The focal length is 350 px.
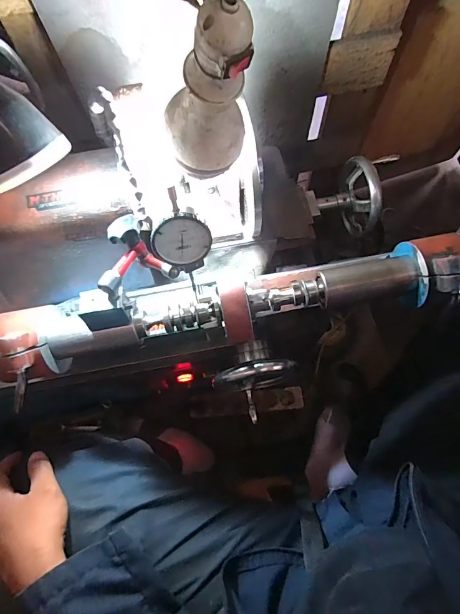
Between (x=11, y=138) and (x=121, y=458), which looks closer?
(x=11, y=138)

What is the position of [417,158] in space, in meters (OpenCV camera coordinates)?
(0.685, -0.544, 1.272)

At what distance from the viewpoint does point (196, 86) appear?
24.6 centimetres

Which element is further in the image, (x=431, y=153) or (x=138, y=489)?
(x=431, y=153)

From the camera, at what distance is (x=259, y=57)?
0.597 meters

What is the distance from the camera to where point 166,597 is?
0.370 meters

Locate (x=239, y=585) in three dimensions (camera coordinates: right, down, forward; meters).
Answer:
(0.010, 0.316, 0.395)

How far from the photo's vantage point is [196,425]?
87.6cm

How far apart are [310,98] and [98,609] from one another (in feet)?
2.737

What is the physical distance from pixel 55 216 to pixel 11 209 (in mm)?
53

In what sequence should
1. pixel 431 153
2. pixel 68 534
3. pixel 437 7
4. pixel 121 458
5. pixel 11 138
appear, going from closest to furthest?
pixel 11 138 → pixel 68 534 → pixel 121 458 → pixel 437 7 → pixel 431 153

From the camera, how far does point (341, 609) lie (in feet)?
0.944

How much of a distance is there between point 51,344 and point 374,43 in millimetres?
738

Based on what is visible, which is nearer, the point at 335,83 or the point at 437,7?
the point at 335,83

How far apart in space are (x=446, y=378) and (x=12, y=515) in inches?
25.88

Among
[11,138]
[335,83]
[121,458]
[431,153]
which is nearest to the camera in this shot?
[11,138]

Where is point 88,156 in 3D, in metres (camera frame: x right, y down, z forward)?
(-0.176, -0.186, 0.432)

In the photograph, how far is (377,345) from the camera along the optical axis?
0.851 m

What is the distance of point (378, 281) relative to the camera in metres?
0.398

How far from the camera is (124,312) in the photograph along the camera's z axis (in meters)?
0.375

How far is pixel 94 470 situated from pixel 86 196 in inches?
13.59

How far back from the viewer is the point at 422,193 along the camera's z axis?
4.325 ft

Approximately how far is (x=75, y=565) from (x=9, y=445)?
67.3 centimetres
